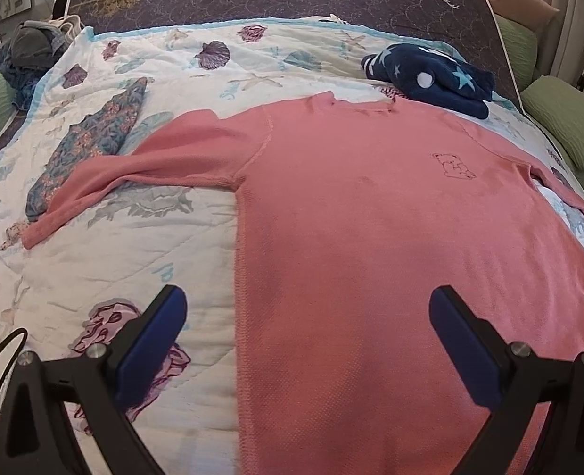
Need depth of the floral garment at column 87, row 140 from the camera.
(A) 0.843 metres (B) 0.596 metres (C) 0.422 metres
C

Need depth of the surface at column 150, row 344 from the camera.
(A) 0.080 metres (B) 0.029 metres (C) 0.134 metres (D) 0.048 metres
A

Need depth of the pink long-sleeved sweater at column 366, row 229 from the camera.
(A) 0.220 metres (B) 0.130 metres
A

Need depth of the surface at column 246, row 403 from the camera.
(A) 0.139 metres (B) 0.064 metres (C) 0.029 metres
A

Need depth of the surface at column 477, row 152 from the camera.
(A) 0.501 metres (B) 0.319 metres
B

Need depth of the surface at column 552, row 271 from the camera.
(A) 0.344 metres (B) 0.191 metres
B

